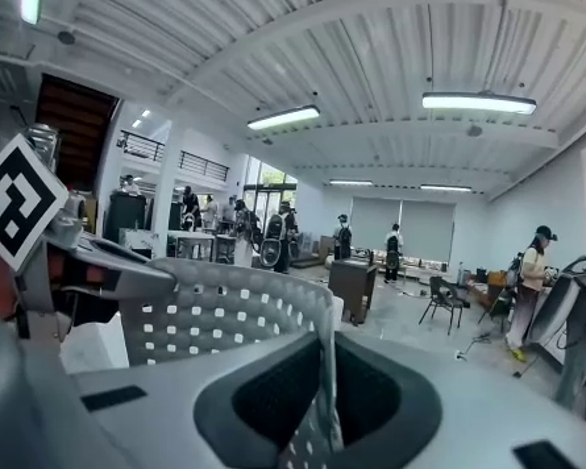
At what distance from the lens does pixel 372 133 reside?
102.50 inches

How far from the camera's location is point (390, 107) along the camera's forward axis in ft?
6.923

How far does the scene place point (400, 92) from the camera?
1806 mm

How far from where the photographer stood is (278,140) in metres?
3.565

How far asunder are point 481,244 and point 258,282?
568.6 centimetres

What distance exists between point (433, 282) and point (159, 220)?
4064 mm

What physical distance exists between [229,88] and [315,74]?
1.187m

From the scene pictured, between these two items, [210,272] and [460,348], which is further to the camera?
[460,348]

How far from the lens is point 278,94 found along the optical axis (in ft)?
7.660

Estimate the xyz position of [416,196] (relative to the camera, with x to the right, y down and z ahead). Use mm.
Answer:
(3008, -930, 4217)

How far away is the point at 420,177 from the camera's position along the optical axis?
12.674 ft

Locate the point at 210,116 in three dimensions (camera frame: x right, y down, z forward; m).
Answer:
(-1.484, -2.007, 3.075)

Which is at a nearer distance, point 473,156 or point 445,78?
point 445,78

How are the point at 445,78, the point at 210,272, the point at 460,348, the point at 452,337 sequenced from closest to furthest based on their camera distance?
the point at 210,272 < the point at 445,78 < the point at 460,348 < the point at 452,337

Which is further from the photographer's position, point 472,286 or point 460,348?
point 472,286

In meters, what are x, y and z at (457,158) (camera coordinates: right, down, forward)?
(3.095, -1.472, 2.855)

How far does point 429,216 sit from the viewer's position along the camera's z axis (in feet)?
13.903

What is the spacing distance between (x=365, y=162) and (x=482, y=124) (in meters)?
2.630

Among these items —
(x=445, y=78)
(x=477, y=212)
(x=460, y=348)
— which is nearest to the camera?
(x=445, y=78)

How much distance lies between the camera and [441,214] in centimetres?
409.0

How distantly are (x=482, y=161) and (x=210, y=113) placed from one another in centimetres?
504.7

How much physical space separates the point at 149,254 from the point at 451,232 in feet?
19.734

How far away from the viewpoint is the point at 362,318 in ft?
7.530
